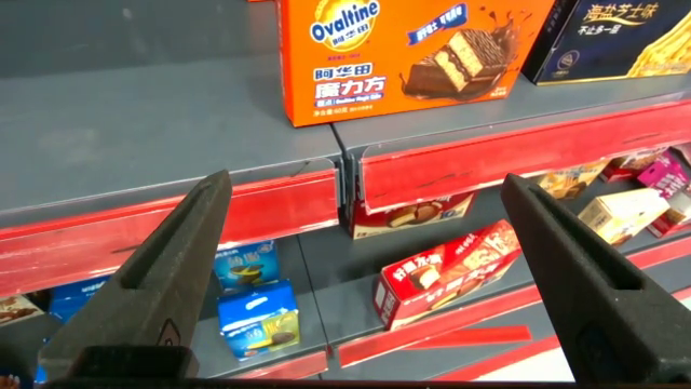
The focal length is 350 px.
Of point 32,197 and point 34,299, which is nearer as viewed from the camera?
point 32,197

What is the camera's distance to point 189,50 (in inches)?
12.07

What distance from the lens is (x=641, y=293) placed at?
74 mm

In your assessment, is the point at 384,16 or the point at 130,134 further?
the point at 130,134

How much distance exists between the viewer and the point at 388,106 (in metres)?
0.25

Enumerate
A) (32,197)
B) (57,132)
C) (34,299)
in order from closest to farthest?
(32,197) < (57,132) < (34,299)

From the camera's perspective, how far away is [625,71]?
299 millimetres

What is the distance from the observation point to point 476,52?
0.24m

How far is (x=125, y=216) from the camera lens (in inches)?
7.88

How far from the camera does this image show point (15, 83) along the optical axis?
10.32 inches

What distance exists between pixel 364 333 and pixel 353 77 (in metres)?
0.44

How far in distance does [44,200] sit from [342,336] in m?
0.44

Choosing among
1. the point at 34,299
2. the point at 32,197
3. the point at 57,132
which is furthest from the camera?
the point at 34,299

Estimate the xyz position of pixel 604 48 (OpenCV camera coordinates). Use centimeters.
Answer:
(20.5, -11.5, 27.4)

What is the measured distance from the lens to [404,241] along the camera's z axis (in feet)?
2.15

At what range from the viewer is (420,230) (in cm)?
67.2

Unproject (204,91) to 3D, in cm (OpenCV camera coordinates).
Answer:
(-10.7, -7.9, 26.9)

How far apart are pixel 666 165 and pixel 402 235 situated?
1.808 ft

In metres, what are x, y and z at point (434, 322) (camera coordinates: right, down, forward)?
(0.148, 0.211, 0.576)

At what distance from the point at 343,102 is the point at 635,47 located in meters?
0.25

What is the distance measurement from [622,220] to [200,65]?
0.71 metres

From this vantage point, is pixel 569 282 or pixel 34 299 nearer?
pixel 569 282

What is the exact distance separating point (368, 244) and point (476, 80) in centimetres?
43.3
